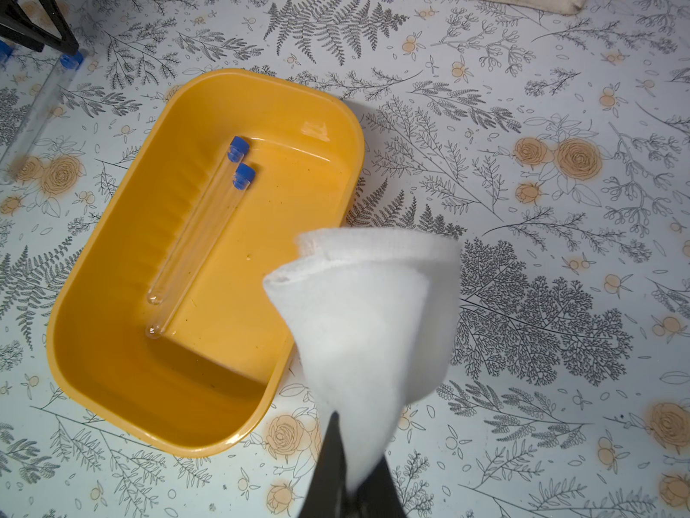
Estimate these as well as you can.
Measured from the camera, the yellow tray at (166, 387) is nine inches away.
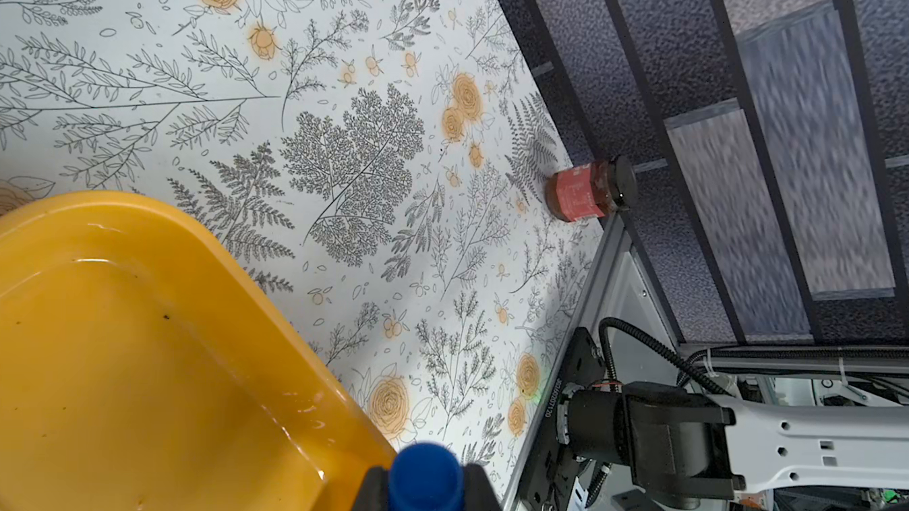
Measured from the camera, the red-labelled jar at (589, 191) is nineteen inches away.
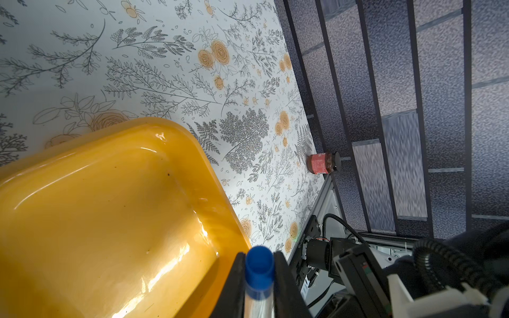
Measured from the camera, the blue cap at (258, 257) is three inches away.
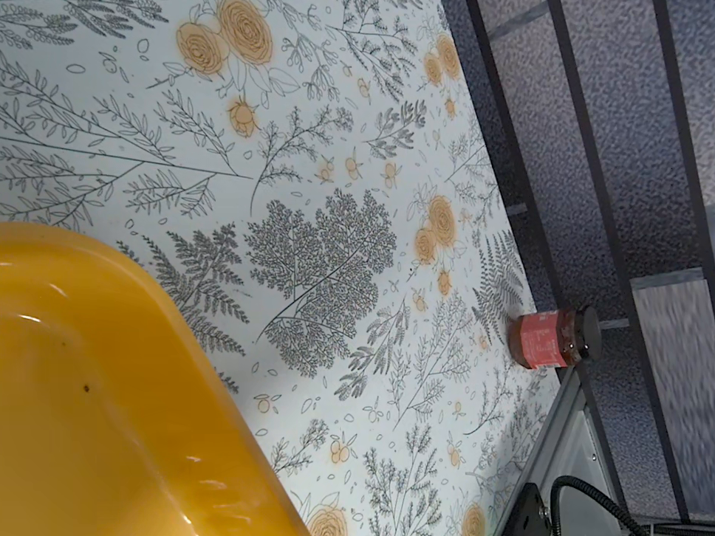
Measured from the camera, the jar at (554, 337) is twenty inches away.
